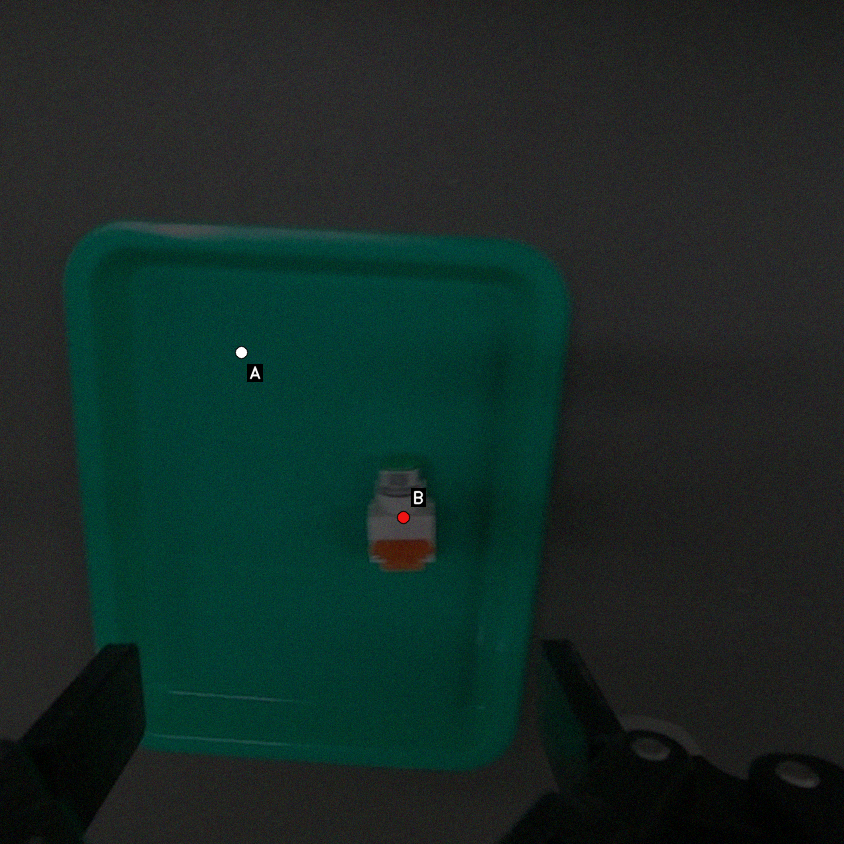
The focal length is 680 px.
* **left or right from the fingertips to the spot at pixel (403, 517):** Right.
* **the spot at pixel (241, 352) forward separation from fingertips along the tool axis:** 23.1 cm.
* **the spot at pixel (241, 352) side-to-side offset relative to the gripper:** 7.2 cm to the left.
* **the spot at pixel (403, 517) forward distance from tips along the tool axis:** 21.8 cm.
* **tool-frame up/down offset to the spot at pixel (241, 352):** 8.6 cm up.
